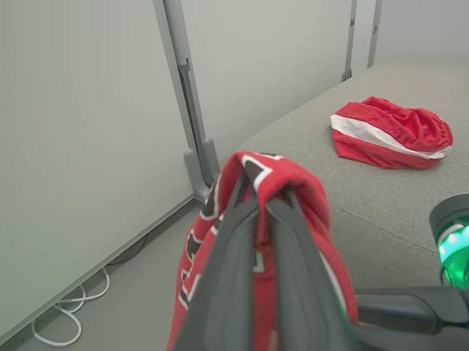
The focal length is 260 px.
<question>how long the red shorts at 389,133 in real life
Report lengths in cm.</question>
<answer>I make the red shorts at 389,133 about 22.6 cm.</answer>
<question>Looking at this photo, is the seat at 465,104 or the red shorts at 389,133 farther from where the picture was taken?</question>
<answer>The farther one is the seat.</answer>
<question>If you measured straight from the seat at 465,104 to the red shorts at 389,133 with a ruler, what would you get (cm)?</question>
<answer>Estimated: 36.7 cm.</answer>
